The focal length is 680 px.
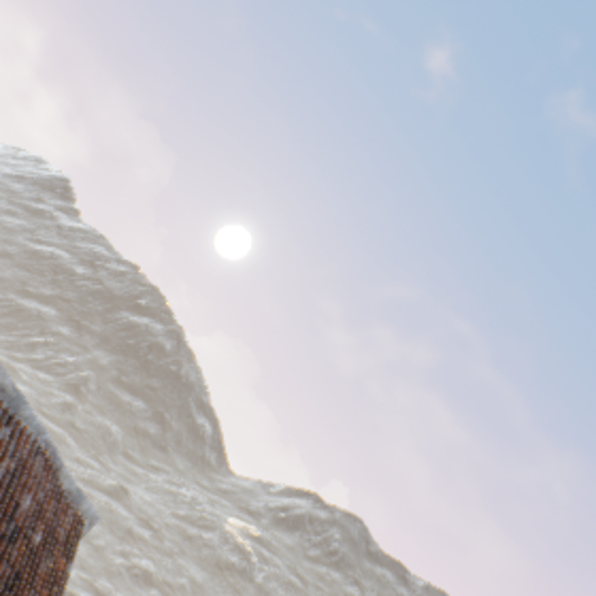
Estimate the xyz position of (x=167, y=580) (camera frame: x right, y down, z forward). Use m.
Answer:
(-10.45, 24.26, 66.82)

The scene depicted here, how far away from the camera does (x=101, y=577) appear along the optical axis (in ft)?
190

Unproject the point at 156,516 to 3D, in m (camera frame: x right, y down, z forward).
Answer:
(-13.47, 21.95, 78.09)

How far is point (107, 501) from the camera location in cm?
7212

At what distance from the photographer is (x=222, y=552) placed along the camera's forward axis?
8176 centimetres

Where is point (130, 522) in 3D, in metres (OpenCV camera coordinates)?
(-14.60, 20.49, 71.40)

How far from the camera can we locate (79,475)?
73.3 m

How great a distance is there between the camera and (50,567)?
11.7 meters

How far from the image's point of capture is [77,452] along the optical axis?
8131 cm

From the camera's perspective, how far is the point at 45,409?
8376cm

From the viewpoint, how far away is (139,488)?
276 ft

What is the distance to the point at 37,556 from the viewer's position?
1116 centimetres
